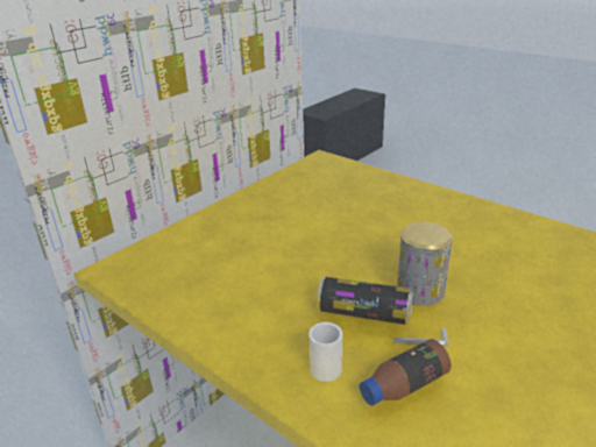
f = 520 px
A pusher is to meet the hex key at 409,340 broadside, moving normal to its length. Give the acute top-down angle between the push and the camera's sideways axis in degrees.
83 degrees.
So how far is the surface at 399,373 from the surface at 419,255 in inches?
7 inches.
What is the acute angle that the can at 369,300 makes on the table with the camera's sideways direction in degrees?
16 degrees.
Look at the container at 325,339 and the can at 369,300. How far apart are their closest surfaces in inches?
3 inches.
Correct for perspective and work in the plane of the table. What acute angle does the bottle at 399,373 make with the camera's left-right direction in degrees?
31 degrees.
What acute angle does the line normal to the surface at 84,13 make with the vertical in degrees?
90 degrees.
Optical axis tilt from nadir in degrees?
59 degrees.
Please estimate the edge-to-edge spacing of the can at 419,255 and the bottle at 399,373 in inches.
4 inches.
